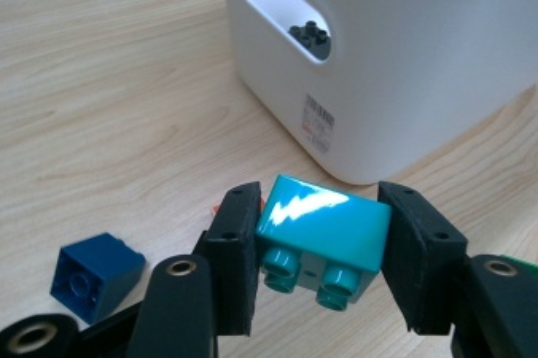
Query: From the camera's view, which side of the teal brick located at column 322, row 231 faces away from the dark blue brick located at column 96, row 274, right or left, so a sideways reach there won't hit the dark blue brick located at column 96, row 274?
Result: right
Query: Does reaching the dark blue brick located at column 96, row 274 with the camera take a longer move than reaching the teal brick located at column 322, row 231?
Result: yes
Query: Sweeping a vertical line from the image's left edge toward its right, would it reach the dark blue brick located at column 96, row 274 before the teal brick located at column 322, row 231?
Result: yes
